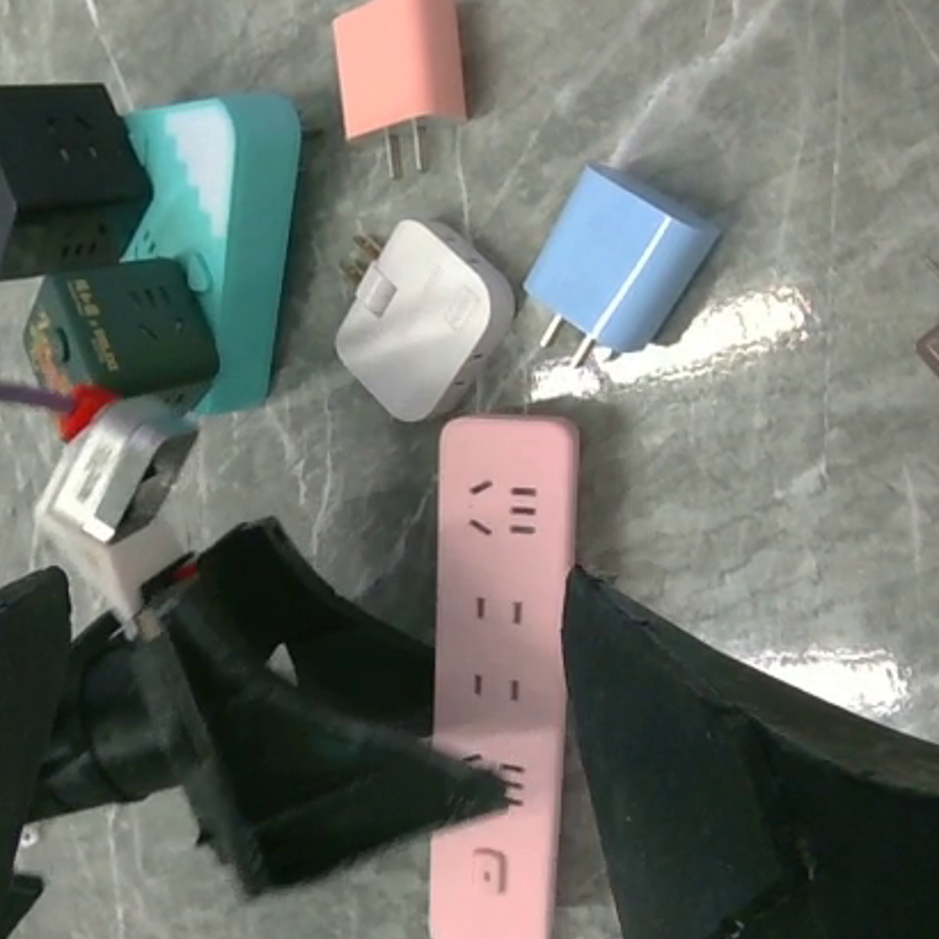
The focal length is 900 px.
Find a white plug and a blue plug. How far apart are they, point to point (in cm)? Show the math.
White plug: pixel (429, 314), depth: about 32.4 cm
Blue plug: pixel (624, 255), depth: about 26.2 cm
Difference in the image plane: about 5.1 cm
Depth difference = 32.4 - 26.2 = 6.2 cm
Straight-line distance = sqrt(difference in the image plane^2 + depth difference^2) = sqrt(5.1^2 + 6.2^2) = 8.0 cm
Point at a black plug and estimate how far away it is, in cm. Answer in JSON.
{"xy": [53, 186], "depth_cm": 35.5}
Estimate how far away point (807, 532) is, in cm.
26.8
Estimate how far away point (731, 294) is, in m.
0.27
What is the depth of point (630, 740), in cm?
11.1
